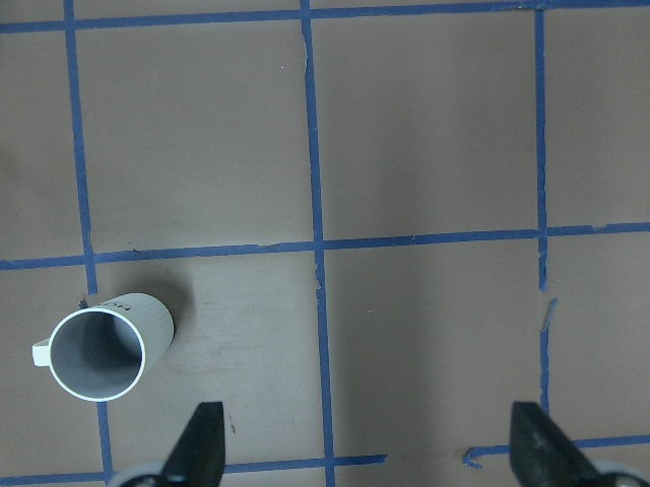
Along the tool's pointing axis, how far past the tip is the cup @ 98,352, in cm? About 30.2 centimetres
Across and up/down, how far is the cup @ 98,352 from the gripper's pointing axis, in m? Left 0.245 metres, then down 0.085 metres
